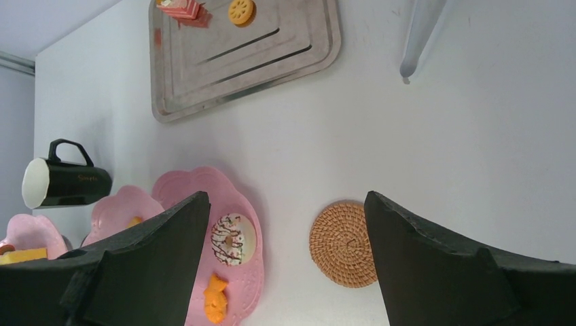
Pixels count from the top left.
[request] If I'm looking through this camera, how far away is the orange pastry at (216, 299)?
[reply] 41.0 cm.
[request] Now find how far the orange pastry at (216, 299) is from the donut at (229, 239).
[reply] 9.8 cm.
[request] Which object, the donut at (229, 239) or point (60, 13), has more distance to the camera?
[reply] Point (60, 13).
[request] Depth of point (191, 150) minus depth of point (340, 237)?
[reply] 12.7 cm.
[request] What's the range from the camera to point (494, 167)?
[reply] 29.3 cm.
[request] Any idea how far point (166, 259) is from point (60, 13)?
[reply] 79.2 cm.
